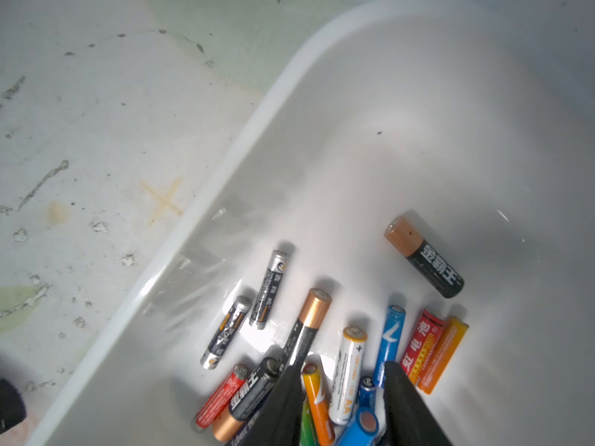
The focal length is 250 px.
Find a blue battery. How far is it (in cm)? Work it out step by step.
Pixel: (396, 313)
Edge pixels: (380, 387), (397, 306)
Size in pixels = sqrt((397 - 380)^2 + (387 - 306)^2) = 83 px
Actual size: about 4.6 cm
Depth = focal length * actual size / size in pixels = 250 * 4.6 / 83 = 13.9 cm
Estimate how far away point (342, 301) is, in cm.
14.9
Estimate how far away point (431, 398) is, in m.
0.156
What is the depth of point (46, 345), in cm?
15.7
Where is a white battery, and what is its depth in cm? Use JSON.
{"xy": [351, 350], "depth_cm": 14.3}
